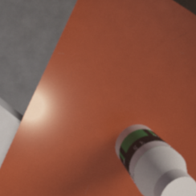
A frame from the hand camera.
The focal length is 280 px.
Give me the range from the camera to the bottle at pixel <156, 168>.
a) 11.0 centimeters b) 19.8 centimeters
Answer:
b
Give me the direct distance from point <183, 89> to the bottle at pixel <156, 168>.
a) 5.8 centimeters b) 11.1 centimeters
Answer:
b
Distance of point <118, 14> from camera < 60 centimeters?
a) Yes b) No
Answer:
a
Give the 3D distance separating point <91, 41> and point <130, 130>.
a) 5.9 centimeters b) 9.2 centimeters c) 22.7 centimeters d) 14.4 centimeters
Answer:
b
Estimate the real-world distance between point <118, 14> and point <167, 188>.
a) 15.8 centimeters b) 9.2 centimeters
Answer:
a
